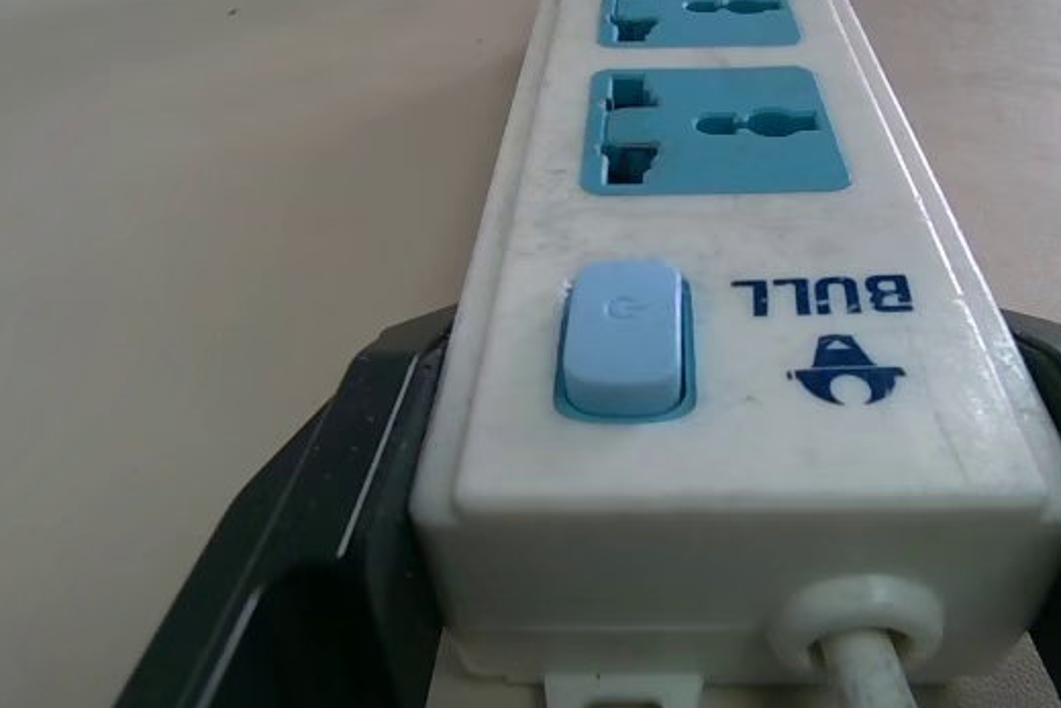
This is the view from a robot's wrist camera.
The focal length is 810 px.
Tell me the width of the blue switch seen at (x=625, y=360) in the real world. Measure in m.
The blue switch seen at (x=625, y=360): about 0.012m.
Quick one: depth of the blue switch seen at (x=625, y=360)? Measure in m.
About 0.072m.
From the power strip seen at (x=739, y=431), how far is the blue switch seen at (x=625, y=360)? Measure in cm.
Around 1.2cm.
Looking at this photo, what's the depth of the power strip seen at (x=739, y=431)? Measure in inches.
Close to 2.7in.
